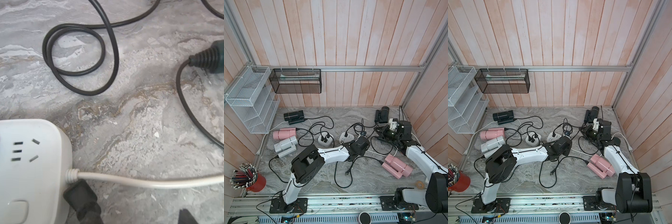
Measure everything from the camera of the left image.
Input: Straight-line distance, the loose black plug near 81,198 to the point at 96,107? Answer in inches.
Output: Around 3.5 in.
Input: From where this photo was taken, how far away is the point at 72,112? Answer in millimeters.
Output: Around 182 mm.
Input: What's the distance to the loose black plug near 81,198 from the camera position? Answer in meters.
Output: Around 0.123 m.
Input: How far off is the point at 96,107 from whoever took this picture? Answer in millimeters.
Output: Around 181 mm.
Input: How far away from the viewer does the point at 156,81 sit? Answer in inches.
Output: Around 7.3 in.
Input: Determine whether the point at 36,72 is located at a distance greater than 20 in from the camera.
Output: No.
